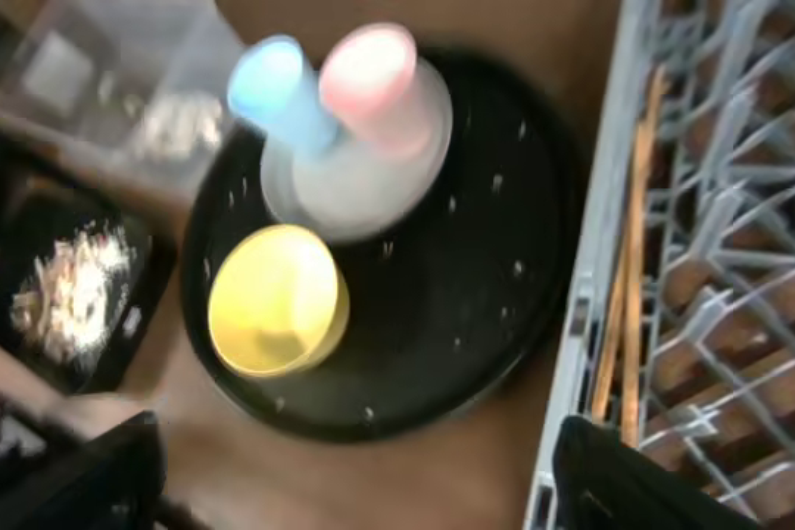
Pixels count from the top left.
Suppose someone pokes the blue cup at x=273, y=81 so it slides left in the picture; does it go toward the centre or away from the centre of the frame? away from the centre
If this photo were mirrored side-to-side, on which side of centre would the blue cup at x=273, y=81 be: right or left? right
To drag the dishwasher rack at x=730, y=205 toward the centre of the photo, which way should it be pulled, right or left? left
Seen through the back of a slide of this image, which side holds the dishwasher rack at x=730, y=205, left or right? left
